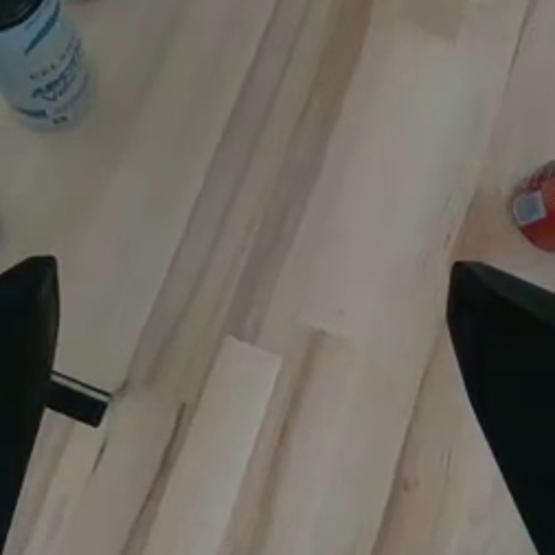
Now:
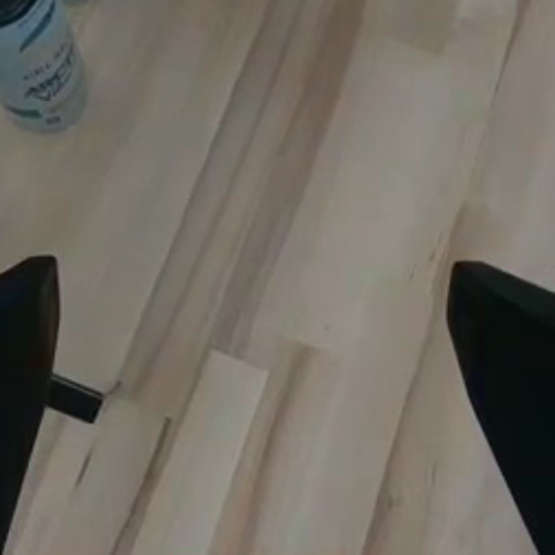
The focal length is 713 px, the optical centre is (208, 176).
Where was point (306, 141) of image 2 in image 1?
[316, 133]
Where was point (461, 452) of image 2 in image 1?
[477, 442]
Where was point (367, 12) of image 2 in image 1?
[376, 1]
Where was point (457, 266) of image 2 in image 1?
on the gripper
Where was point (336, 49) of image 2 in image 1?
[346, 39]
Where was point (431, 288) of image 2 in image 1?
[444, 279]
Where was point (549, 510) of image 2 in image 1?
on the gripper
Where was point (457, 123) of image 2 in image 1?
[469, 112]
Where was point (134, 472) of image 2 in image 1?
[151, 467]
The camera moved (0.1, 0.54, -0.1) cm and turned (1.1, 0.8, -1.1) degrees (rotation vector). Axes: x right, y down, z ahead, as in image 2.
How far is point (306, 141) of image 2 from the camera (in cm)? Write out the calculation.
Match in image 1: (316, 133)
Lens distortion: small
Corrected for the turn = (316, 133) rotated by (-1.1, -0.8, 1.1) degrees = (306, 149)
Parallax in y = 149 - 141 = 8 px, too small to triangulate
Depth ~ 52.3 cm
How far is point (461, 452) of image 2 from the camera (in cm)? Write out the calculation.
Match in image 1: (477, 442)
Lens distortion: small
Corrected for the turn = (477, 442) rotated by (-1.1, -0.8, 1.1) degrees = (462, 461)
Parallax in y = 461 - 452 = 9 px, too small to triangulate
Depth ~ 47.2 cm
